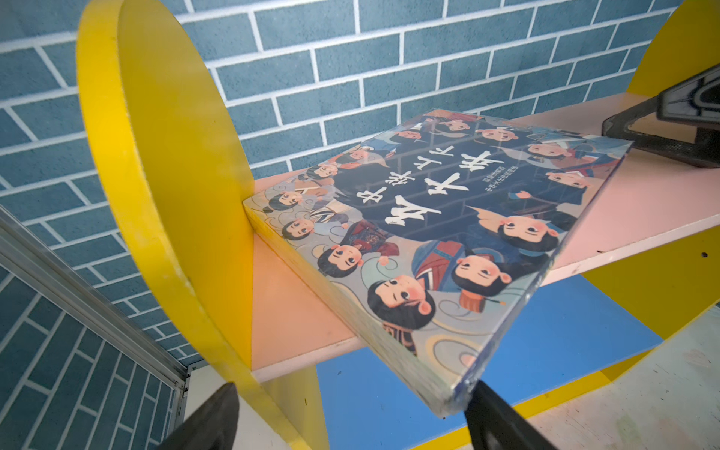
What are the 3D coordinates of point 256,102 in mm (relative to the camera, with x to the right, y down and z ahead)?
(-127, -180, 339)

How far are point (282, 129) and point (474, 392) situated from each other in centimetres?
37.7

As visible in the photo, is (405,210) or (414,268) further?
(405,210)

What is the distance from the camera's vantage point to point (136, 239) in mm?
79

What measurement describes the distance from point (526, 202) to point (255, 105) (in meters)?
0.339

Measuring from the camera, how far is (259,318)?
144 millimetres

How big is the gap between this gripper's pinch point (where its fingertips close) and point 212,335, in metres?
0.057

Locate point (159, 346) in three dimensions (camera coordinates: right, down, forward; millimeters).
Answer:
(-404, 197, 534)

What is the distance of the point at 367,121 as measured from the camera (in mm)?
397

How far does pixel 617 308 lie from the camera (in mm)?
402

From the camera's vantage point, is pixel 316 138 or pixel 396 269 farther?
pixel 316 138

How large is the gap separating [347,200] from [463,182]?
7.9 centimetres

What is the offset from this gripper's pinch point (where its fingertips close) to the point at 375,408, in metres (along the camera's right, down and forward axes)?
(0.036, 0.155, 0.249)

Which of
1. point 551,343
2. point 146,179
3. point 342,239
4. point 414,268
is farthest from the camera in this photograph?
point 551,343

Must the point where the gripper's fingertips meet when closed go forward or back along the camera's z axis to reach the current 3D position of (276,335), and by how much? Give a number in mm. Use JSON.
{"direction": "forward", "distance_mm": 40}

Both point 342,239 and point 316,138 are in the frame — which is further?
point 316,138

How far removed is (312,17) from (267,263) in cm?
29.7

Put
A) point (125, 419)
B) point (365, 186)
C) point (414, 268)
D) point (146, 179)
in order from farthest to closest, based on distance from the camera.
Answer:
point (125, 419), point (365, 186), point (414, 268), point (146, 179)

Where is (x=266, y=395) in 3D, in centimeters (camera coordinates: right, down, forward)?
(-4.5, 7.4, 13.4)

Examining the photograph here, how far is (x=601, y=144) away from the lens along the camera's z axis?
18.1cm

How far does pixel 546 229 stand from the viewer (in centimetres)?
12.7

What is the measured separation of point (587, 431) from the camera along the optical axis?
1.352 feet

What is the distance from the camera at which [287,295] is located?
0.155m

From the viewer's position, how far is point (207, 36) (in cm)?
28.8

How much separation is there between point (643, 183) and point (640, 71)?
10.00 inches

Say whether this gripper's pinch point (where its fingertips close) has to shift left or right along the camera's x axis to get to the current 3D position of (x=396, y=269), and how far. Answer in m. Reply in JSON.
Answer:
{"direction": "right", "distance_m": 0.023}

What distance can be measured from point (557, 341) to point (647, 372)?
26.4cm
